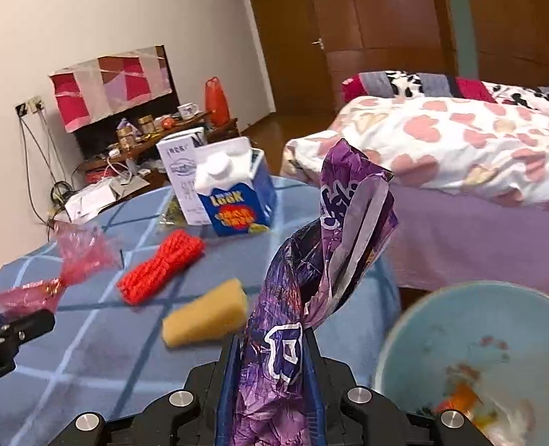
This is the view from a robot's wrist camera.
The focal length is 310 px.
Range to pixel (270, 92)? I need it in m. Tell me briefly.
Answer: Roughly 3.97 meters.
Report the depth value at pixel (29, 162). I need it in m. Tell me briefly.
Answer: Somewhere near 1.24 meters.
Quick sanity check: pixel (93, 249) more than 0.3 meters out from the camera?
Answer: nope
